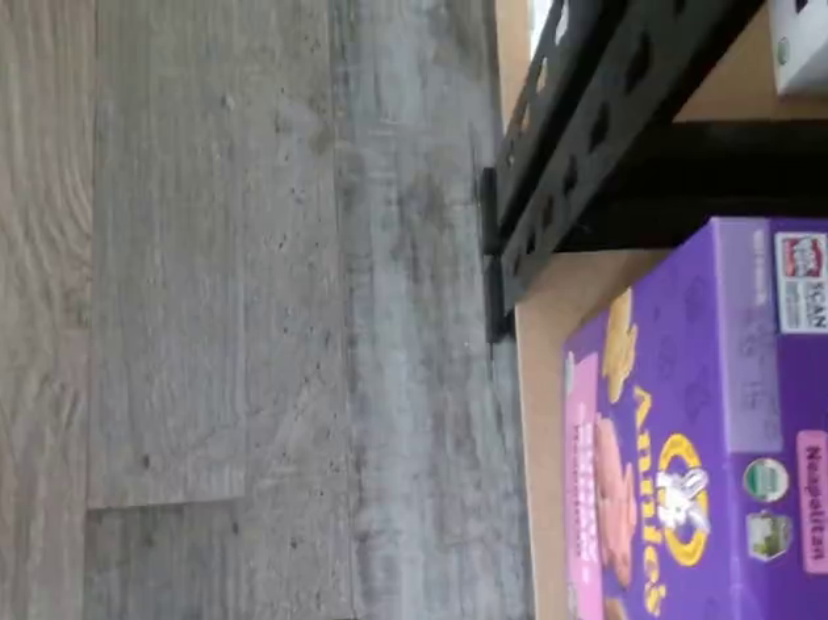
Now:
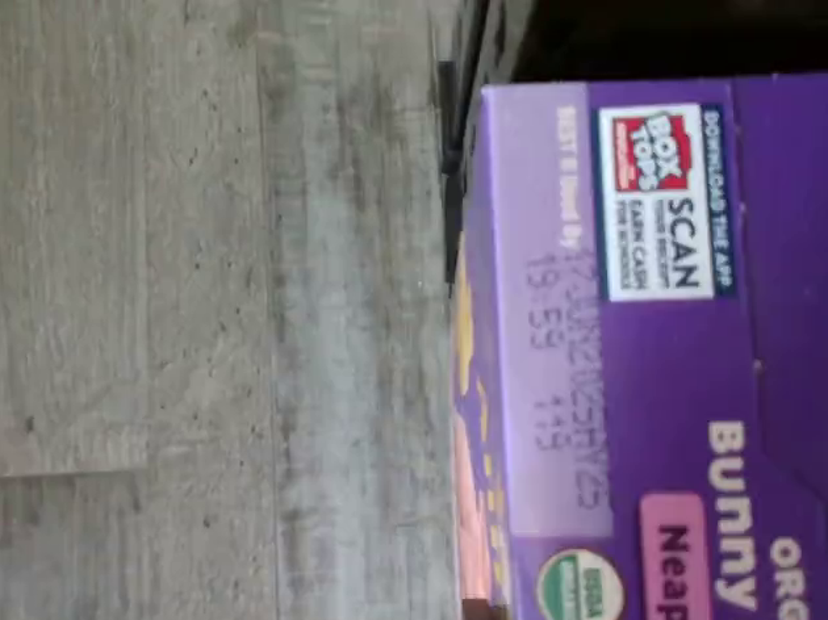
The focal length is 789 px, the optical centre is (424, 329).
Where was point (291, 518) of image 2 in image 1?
[362, 539]
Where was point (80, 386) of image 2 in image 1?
[189, 429]
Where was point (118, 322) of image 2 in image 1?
[221, 375]
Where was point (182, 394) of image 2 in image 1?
[272, 435]
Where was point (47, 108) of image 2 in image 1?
[163, 200]
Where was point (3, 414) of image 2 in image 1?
[124, 452]
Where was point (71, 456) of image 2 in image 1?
[181, 488]
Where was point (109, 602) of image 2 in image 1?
[212, 610]
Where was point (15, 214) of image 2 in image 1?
[135, 287]
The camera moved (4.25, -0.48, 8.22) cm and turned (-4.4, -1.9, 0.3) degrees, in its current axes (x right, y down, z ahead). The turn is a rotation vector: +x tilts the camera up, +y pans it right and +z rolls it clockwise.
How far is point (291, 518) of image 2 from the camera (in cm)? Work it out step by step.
In image 1: (362, 539)
Lens distortion: small
Corrected for the turn = (362, 539) rotated by (4.4, 1.9, -0.3) degrees = (390, 475)
Disparity in x = 390 − 291 = 99 px
Pixels from centre = 390 − 424 = -34 px
Depth = (focal length × move right − pixels from centre × move ahead) ÷ disparity = (789 × 4.25 − (-34) × 8.22) ÷ 99 = (3353.25 − (-279.48)) ÷ 99 = 3632.73 ÷ 99 = 36.7 cm
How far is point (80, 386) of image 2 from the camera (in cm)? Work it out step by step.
In image 1: (189, 429)
Lens distortion: small
Corrected for the turn = (189, 429) rotated by (4.4, 1.9, -0.3) degrees = (219, 368)
Disparity in x = 219 − 80 = 139 px
Pixels from centre = 219 − 424 = -205 px
Depth = (focal length × move right − pixels from centre × move ahead) ÷ disparity = (789 × 4.25 − (-205) × 8.22) ÷ 139 = (3353.25 − (-1685.1)) ÷ 139 = 5038.35 ÷ 139 = 36.2 cm
